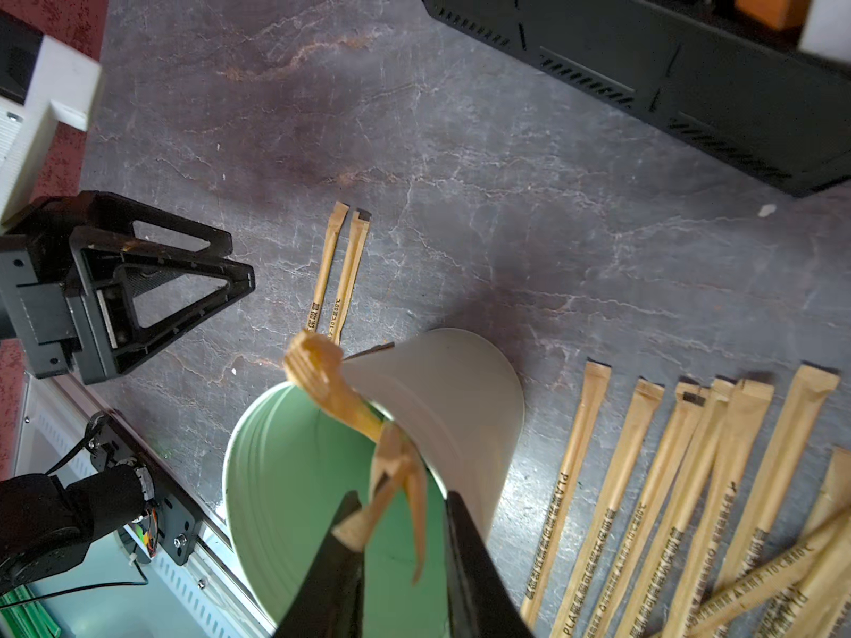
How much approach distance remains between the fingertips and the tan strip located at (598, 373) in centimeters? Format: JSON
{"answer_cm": 12.7}
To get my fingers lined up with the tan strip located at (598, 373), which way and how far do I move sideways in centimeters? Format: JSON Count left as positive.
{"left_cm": -12.2}
